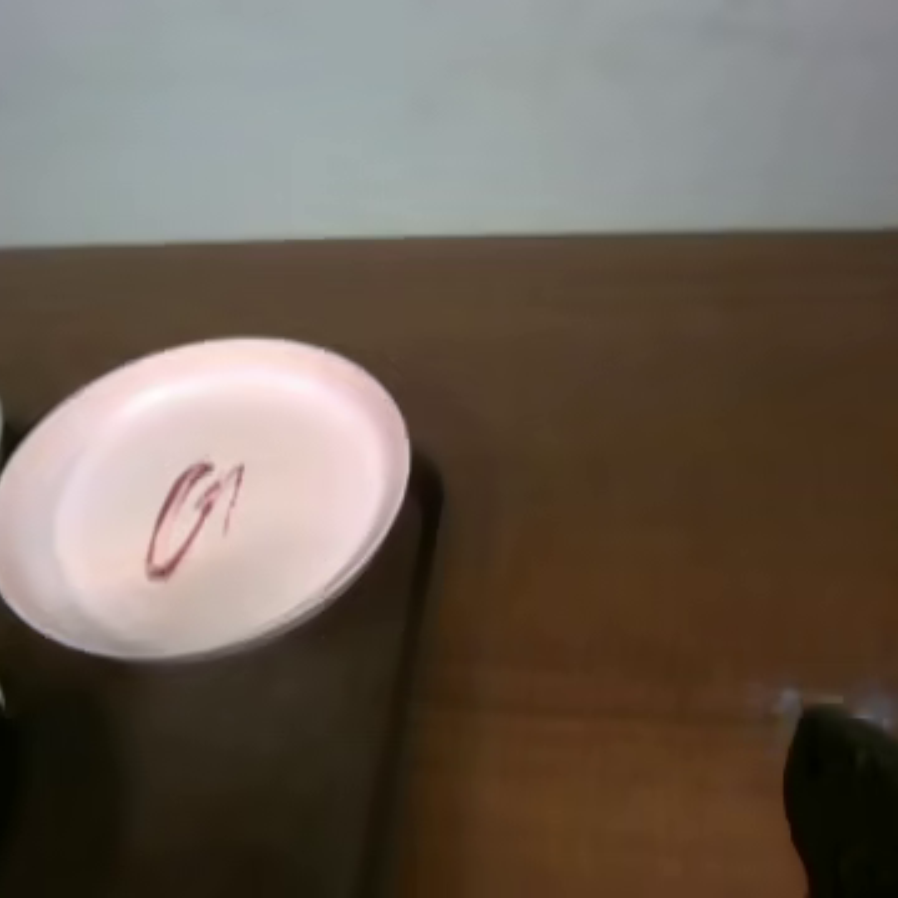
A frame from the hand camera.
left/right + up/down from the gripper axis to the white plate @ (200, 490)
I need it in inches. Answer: 3.7 in left / 4.1 in down
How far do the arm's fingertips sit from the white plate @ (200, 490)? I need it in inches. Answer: About 11.7 in
